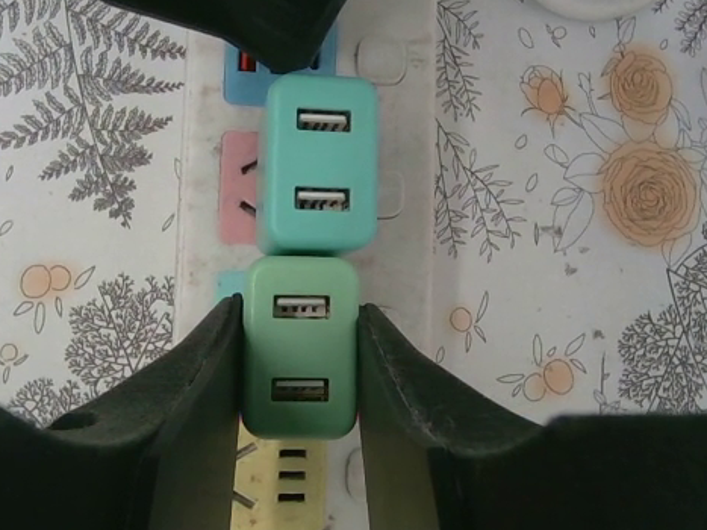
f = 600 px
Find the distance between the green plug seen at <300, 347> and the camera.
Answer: 5.1 in.
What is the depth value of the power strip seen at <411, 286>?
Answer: 7.2 in.
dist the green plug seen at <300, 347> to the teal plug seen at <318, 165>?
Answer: 1.6 in.
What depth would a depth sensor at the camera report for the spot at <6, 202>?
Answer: 7.4 in.
